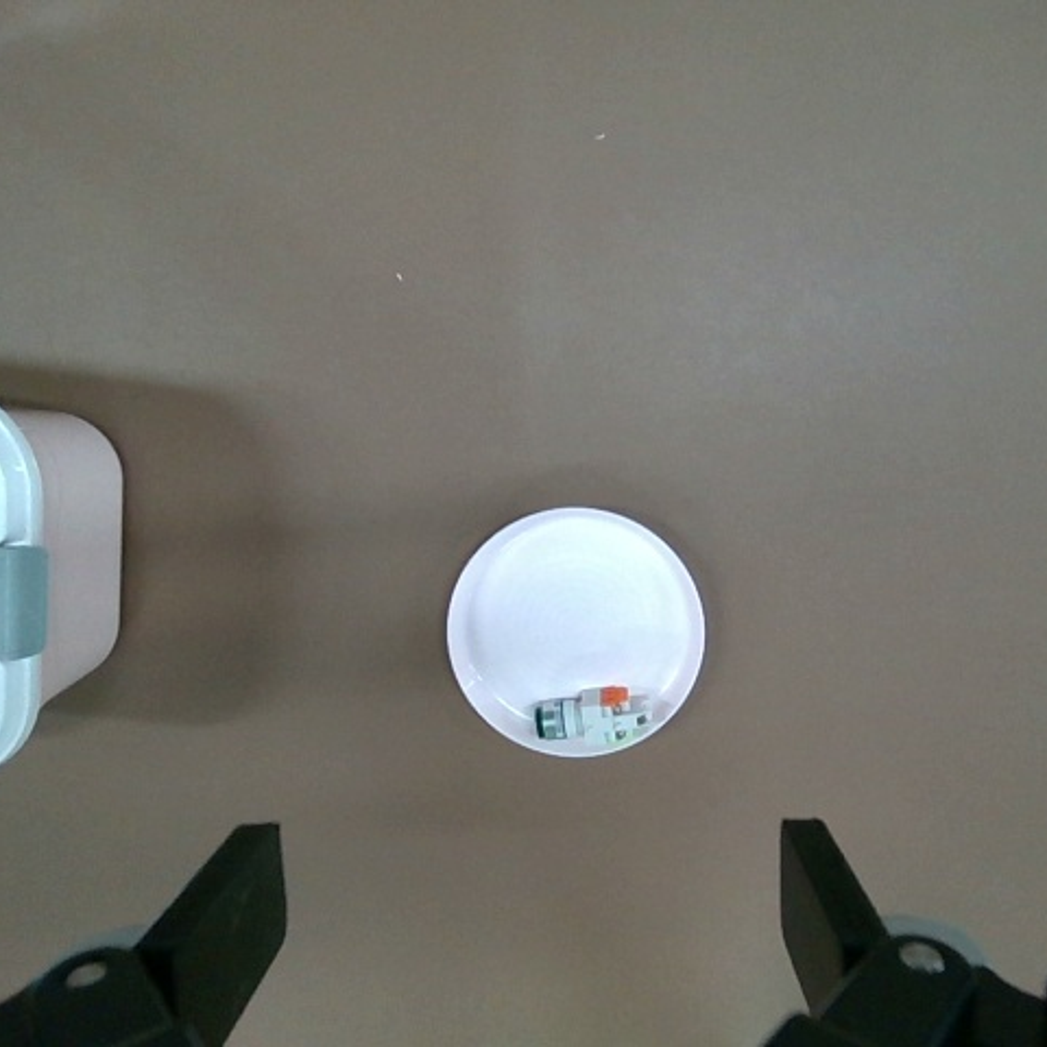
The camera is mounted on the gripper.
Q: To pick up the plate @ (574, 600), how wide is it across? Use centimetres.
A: roughly 18.5 centimetres
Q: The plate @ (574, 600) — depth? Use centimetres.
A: Maybe 61.9 centimetres.
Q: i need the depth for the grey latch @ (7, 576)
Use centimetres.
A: The grey latch @ (7, 576) sits about 46.8 centimetres away.
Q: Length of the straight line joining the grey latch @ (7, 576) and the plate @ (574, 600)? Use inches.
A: I'd say 13.8 inches.
